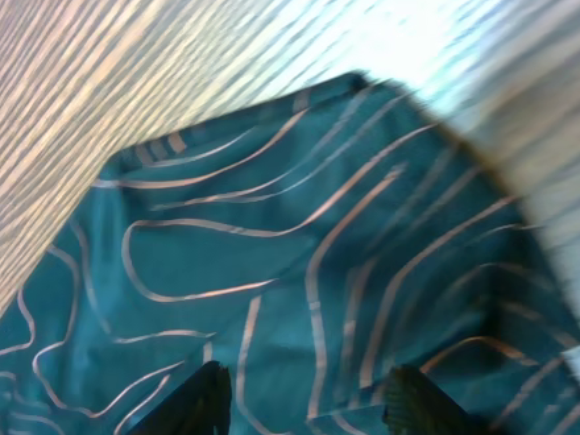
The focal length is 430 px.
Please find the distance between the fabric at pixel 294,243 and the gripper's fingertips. 65 mm
